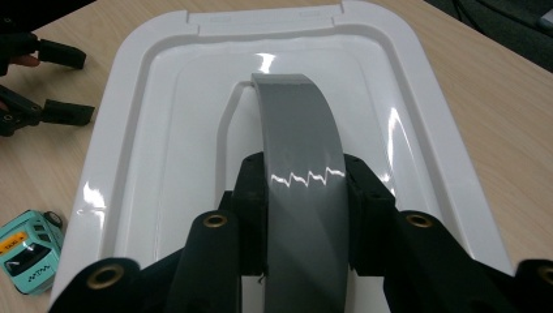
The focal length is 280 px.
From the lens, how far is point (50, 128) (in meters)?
0.294

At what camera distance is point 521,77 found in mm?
321

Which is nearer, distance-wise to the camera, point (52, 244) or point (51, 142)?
point (52, 244)

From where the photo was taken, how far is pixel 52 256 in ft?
0.716

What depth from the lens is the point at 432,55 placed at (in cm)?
33.6

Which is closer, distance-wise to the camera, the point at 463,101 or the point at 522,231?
the point at 522,231

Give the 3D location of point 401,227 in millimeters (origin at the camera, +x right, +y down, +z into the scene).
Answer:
(29, 17, 66)

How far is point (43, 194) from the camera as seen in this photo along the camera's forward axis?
262mm

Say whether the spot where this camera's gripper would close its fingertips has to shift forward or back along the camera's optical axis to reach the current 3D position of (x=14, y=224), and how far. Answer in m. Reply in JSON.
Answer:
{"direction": "forward", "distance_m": 0.113}

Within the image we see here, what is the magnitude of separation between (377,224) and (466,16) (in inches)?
62.82

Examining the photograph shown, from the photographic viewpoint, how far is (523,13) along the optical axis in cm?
126.8

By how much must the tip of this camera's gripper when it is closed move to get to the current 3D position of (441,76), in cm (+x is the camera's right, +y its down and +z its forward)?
(18.0, -9.8, 21.0)

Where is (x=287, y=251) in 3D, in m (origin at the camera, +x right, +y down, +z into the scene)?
(0.003, 0.025, 0.076)

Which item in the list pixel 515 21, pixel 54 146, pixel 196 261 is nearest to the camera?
pixel 196 261

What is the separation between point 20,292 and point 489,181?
41.5cm

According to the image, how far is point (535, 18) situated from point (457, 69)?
1.409 meters

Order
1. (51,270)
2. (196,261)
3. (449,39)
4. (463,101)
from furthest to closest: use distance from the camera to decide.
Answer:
(449,39) > (463,101) > (51,270) > (196,261)

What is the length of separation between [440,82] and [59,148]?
0.412 meters

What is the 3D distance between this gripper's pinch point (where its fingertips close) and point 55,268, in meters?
0.223

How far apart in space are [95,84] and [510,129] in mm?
451

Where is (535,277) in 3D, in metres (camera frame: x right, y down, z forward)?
(0.052, 0.024, 0.057)

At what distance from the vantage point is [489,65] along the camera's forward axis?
0.329m

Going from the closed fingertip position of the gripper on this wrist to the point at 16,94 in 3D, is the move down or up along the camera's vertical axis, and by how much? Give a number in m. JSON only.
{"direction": "up", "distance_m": 0.062}

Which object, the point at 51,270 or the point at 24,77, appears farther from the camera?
the point at 24,77

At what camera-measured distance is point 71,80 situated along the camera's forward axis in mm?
324

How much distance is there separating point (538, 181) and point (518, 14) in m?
1.464

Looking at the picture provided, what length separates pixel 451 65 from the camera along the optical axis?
0.329 m
